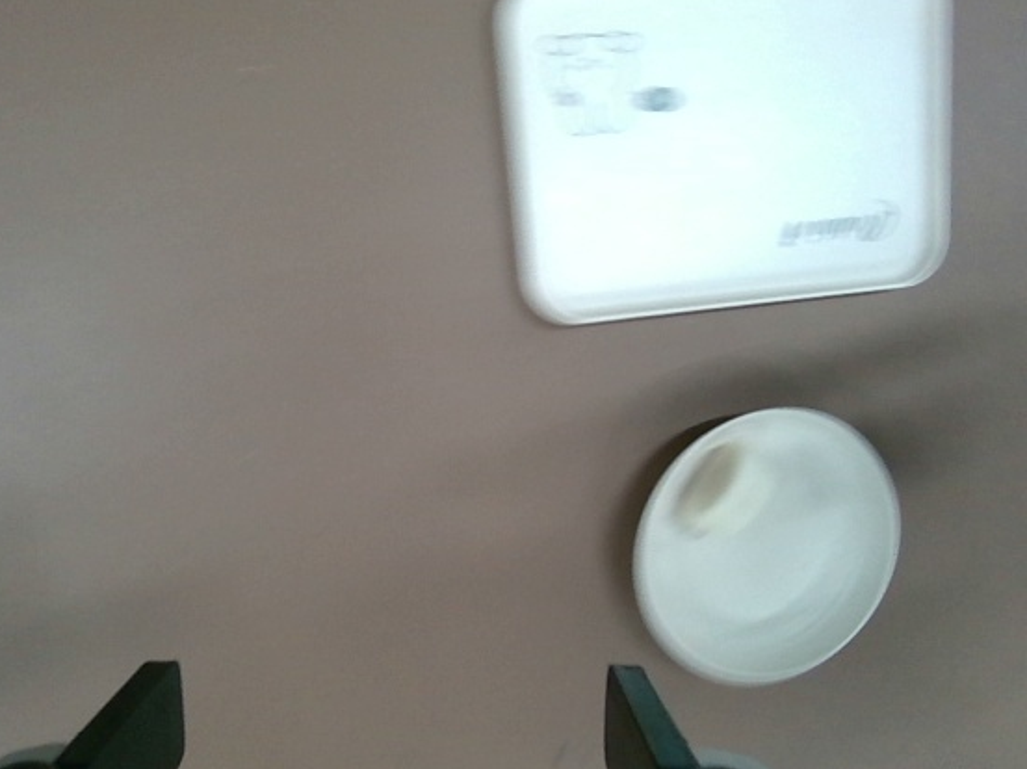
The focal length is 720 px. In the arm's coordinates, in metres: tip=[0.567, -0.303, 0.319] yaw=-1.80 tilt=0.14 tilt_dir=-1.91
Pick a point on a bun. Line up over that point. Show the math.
Bun: pixel (715, 493)
Going straight down, the gripper lands at: (354, 480)
Error right in the picture ≈ 0.259 m
Error up in the picture ≈ -0.021 m
Picture right, in the arm's axes = (cos(yaw), sin(yaw)) = (cos(-1.80), sin(-1.80)) = (-0.227, -0.974)
Picture up, in the arm's axes = (-sin(yaw), cos(yaw)) = (0.974, -0.227)
Move = error right × picture right + error up × picture up = 0.259 × (-0.227, -0.974) + (-0.021) × (0.974, -0.227) = (-0.079, -0.247) m
Goal = tip + move = (0.567, -0.303) + (-0.079, -0.247) = (0.488, -0.550) m
Length of the move = √((-0.079)² + (-0.247)²) = 0.259 m
Lined up to begin with (within 0.02 m)? 0.259 ≥ 0.02, so no
